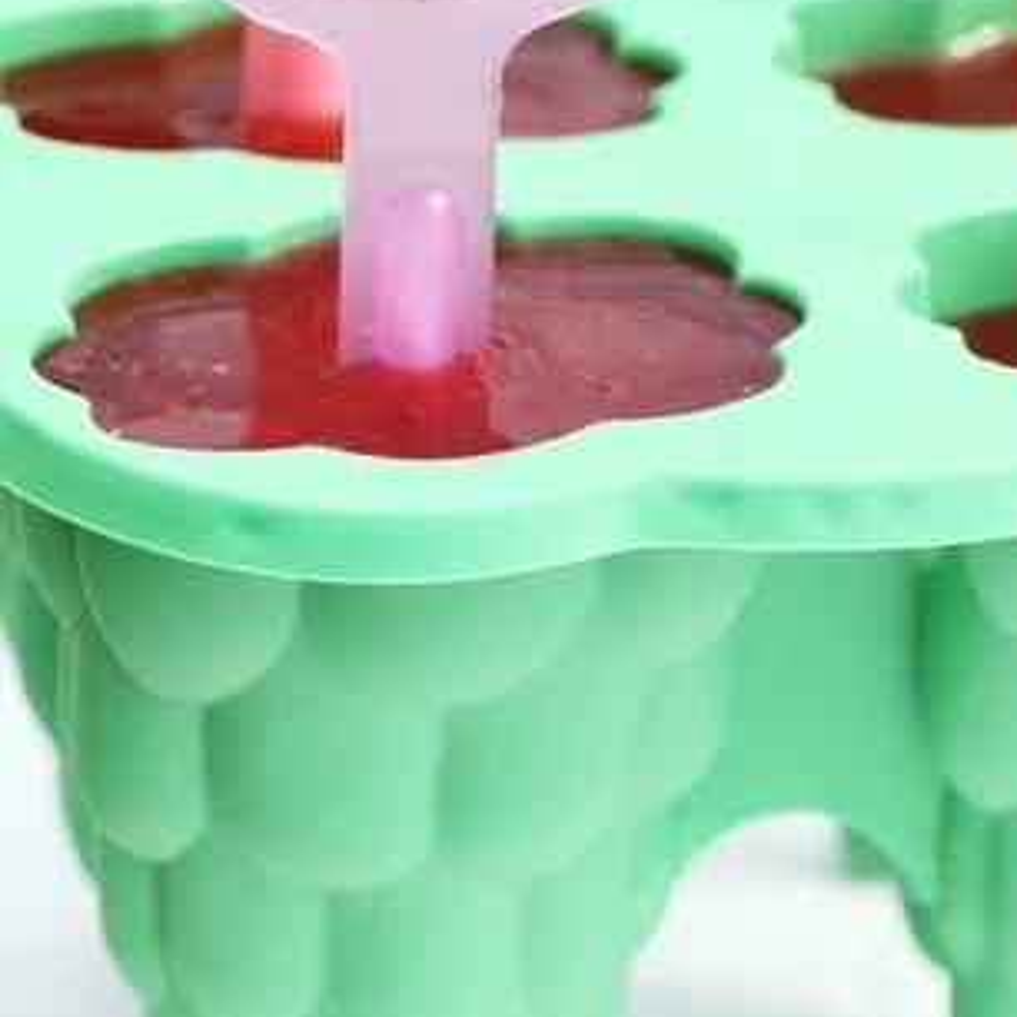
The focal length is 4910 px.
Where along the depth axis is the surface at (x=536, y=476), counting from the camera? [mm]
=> Depth: 348 millimeters.
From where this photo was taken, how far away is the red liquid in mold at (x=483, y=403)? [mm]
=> The camera is 367 millimeters from the red liquid in mold at (x=483, y=403).
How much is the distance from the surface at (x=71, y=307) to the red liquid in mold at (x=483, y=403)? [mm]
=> Straight line: 35 millimeters.
